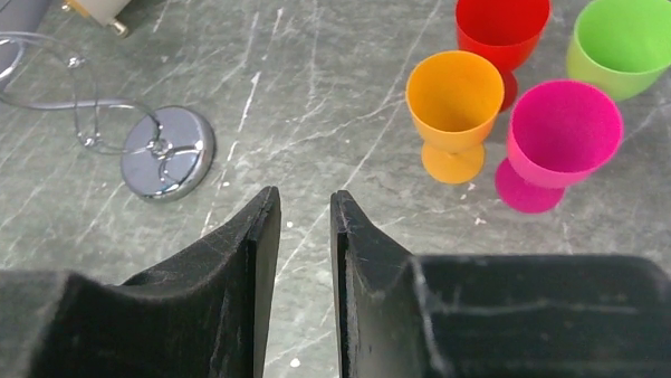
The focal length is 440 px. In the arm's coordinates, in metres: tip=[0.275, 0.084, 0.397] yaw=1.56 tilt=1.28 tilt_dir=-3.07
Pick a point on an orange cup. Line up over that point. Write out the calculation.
Orange cup: pixel (456, 88)
Going straight down, the gripper lands at: (413, 282)
Error right in the picture: about 0.066 m
Error up in the picture: about 0.176 m
Picture right, in the arm's axes = (cos(yaw), sin(yaw)) = (cos(1.56), sin(1.56)) = (0.011, 1.000)
Picture up, in the arm's axes = (-sin(yaw), cos(yaw)) = (-1.000, 0.011)
Move = error right * picture right + error up * picture up = 0.066 * (0.011, 1.000) + 0.176 * (-1.000, 0.011) = (-0.175, 0.068) m
Target = tip + move = (0.275, 0.084) + (-0.175, 0.068) = (0.100, 0.152) m
Length of the move = sqrt((-0.175)^2 + 0.068^2) = 0.188 m
Lined up to begin with (within 0.02 m)? 0.188 >= 0.02, so no
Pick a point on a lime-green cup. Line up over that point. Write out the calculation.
Lime-green cup: pixel (620, 47)
Going straight down, the gripper lands at: (413, 282)
Error right in the picture: about 0.225 m
Error up in the picture: about 0.206 m
Picture right, in the arm's axes = (cos(yaw), sin(yaw)) = (cos(1.56), sin(1.56)) = (0.011, 1.000)
Picture up, in the arm's axes = (-sin(yaw), cos(yaw)) = (-1.000, 0.011)
Move = error right * picture right + error up * picture up = 0.225 * (0.011, 1.000) + 0.206 * (-1.000, 0.011) = (-0.204, 0.227) m
Target = tip + move = (0.275, 0.084) + (-0.204, 0.227) = (0.071, 0.311) m
Length of the move = sqrt((-0.204)^2 + 0.227^2) = 0.305 m
Lined up to begin with (within 0.02 m)? 0.305 >= 0.02, so no
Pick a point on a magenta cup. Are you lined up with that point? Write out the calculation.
Magenta cup: pixel (565, 133)
Going straight down, the gripper lands at: (413, 282)
Error right in the picture: about 0.161 m
Error up in the picture: about 0.123 m
Picture right, in the arm's axes = (cos(yaw), sin(yaw)) = (cos(1.56), sin(1.56)) = (0.011, 1.000)
Picture up, in the arm's axes = (-sin(yaw), cos(yaw)) = (-1.000, 0.011)
Move = error right * picture right + error up * picture up = 0.161 * (0.011, 1.000) + 0.123 * (-1.000, 0.011) = (-0.121, 0.162) m
Target = tip + move = (0.275, 0.084) + (-0.121, 0.162) = (0.154, 0.246) m
Length of the move = sqrt((-0.121)^2 + 0.162^2) = 0.202 m
Lined up (within 0.02 m)? 0.202 >= 0.02, so no
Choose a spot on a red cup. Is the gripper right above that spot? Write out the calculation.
Red cup: pixel (504, 10)
Going straight down, the gripper lands at: (413, 282)
Error right in the picture: about 0.122 m
Error up in the picture: about 0.255 m
Picture right, in the arm's axes = (cos(yaw), sin(yaw)) = (cos(1.56), sin(1.56)) = (0.011, 1.000)
Picture up, in the arm's axes = (-sin(yaw), cos(yaw)) = (-1.000, 0.011)
Move = error right * picture right + error up * picture up = 0.122 * (0.011, 1.000) + 0.255 * (-1.000, 0.011) = (-0.254, 0.125) m
Target = tip + move = (0.275, 0.084) + (-0.254, 0.125) = (0.021, 0.209) m
Length of the move = sqrt((-0.254)^2 + 0.125^2) = 0.283 m
Lined up (within 0.02 m)? 0.283 >= 0.02, so no
